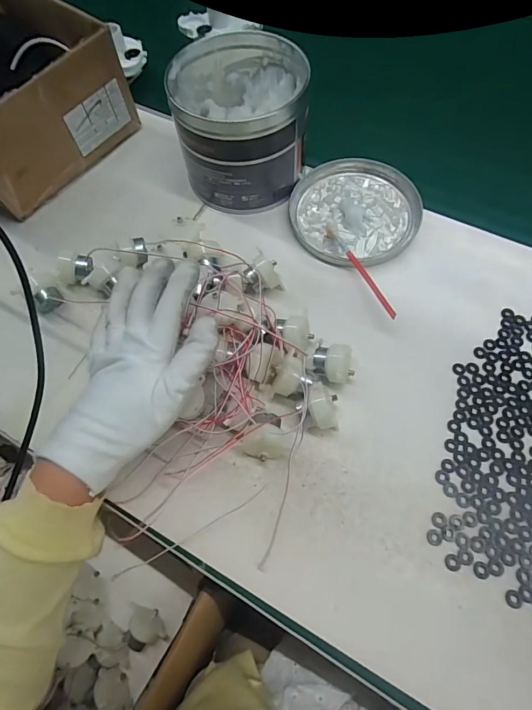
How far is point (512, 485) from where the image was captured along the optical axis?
0.293 metres

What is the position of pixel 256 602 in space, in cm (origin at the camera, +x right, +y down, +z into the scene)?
(-0.7, 17.3, 27.4)

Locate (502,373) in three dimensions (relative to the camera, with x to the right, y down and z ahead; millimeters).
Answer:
(198, 16, 328)

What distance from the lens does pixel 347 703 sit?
0.320 m

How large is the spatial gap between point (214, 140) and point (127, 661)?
0.504 m

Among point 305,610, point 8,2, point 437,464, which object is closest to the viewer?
point 305,610

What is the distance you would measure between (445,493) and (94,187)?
46.2 cm

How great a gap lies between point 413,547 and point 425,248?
0.266 meters

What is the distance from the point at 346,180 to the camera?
0.420m

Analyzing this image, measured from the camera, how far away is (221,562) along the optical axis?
0.932ft

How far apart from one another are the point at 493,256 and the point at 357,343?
6.25 inches

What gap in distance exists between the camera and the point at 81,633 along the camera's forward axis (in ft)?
1.188

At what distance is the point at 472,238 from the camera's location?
14.98 inches

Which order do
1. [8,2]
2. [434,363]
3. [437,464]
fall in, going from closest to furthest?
[437,464] < [434,363] < [8,2]

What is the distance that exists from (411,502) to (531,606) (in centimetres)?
9.4

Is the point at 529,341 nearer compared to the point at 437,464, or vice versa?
the point at 437,464

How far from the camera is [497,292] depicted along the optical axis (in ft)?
1.175

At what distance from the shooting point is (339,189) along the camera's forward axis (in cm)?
41.6

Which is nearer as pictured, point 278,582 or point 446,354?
point 278,582

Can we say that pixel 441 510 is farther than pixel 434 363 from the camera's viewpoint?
No

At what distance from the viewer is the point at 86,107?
399 mm

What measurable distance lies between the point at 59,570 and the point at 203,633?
0.162m

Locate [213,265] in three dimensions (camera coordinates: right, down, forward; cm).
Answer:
(-4.8, -8.2, 36.1)
